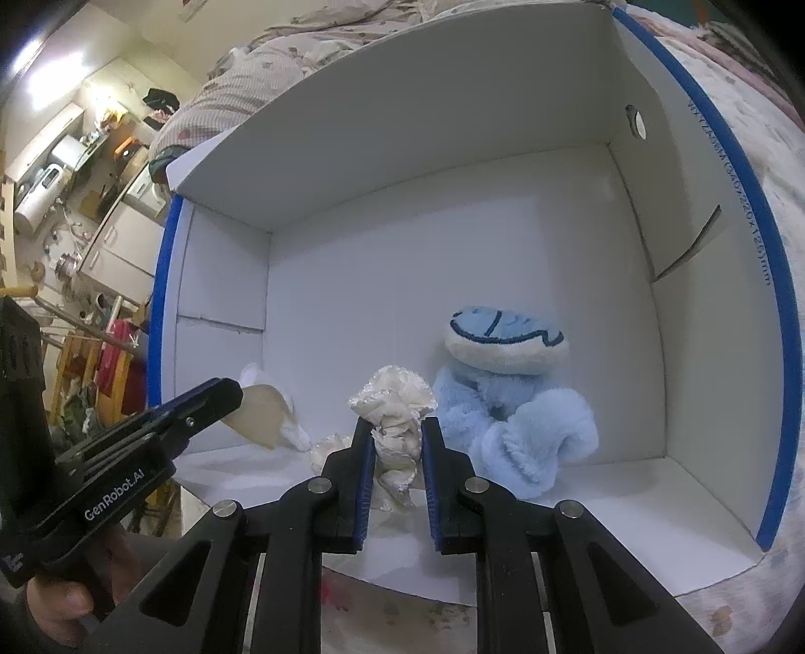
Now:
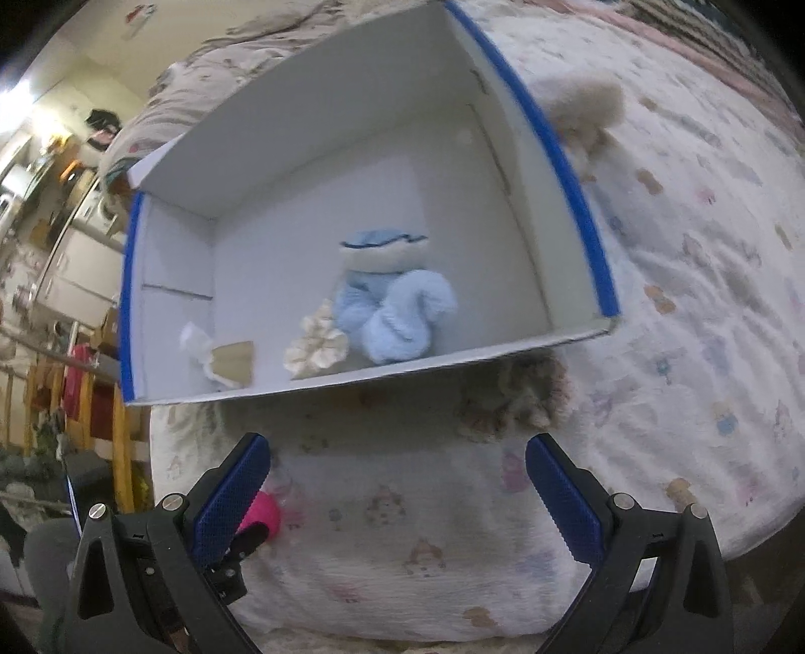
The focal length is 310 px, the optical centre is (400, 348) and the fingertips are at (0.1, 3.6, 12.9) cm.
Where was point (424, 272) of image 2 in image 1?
[565, 394]
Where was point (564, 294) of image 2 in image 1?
[710, 457]
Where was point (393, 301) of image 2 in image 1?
[525, 432]
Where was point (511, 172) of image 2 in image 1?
[669, 261]
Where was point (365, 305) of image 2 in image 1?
[471, 408]
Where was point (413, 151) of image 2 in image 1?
[537, 192]
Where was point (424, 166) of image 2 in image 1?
[549, 217]
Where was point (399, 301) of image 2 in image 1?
[534, 437]
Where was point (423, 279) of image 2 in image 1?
[572, 415]
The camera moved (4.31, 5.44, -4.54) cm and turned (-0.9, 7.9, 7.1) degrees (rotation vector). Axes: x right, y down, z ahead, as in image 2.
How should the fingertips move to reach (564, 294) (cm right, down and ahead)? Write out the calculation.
In image 1: (710, 457)
Lens distortion: too large to triangulate
Depth ≈ 13.8 cm
Right of the camera ≈ 8.2 cm
Down from the camera ≈ -2.7 cm
Offset = (right, down, depth) - fingertips = (8.2, -2.7, 13.8) - (0.1, 3.6, 12.9) = (8.1, -6.3, 0.9) cm
Would closing now pinch that exact spot? no
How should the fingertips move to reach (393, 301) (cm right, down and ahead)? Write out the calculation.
In image 1: (525, 432)
Lens distortion: small
With the camera's turn undone = (525, 432) rotated by (0.9, -7.9, -7.1) degrees = (486, 410)
Parallax in y = 410 - 301 = 109 px
Pixels from centre = 410 - 348 = 62 px
Depth = (focal length × move down - pixels from centre × move ahead) / parallax = (310 × 5.44 - 62 × (-4.54)) / 109 = (1686.4 - (-281.48)) / 109 = 1967.88 / 109 = 18.1 cm
Right of the camera = (x - centre x) × depth / focal length = (393 - 400) × 18.1 / 310 = -0.4 cm
Down from the camera = (y - centre y) × depth / focal length = (301 - 348) × 18.1 / 310 = -2.7 cm
Offset = (right, down, depth) - fingertips = (-0.4, -2.7, 18.1) - (0.1, 3.6, 12.9) = (-0.5, -6.3, 5.2) cm
Would closing now pinch that exact spot? no
